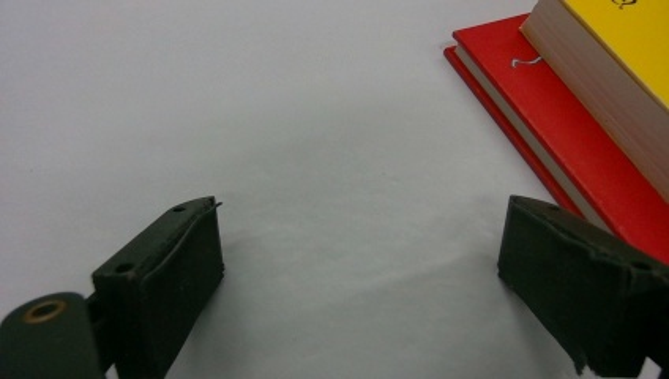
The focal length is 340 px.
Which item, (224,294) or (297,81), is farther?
(297,81)

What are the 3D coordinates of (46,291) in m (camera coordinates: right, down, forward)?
(-0.081, 0.029, 0.096)

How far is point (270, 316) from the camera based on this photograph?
0.09 metres

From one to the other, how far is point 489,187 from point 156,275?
0.10 m

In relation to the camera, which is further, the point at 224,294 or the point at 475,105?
the point at 475,105

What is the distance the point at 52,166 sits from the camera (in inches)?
4.53

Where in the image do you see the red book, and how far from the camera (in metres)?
(586,133), 0.109 metres

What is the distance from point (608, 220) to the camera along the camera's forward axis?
3.76 inches

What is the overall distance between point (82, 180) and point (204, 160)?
4.0cm

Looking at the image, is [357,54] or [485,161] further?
[357,54]

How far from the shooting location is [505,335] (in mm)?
91

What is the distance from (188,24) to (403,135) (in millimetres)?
109

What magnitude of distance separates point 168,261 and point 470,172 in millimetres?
95

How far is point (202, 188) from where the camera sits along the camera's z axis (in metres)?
0.11

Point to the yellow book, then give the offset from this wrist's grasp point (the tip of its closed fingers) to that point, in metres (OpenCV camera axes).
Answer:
(624, 54), offset (0.076, -0.047, -0.012)

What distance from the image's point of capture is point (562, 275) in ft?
0.21

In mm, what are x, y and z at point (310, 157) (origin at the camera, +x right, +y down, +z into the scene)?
(-8, -11, 118)

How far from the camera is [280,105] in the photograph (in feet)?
0.42

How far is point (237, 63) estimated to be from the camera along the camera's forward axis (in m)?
0.14
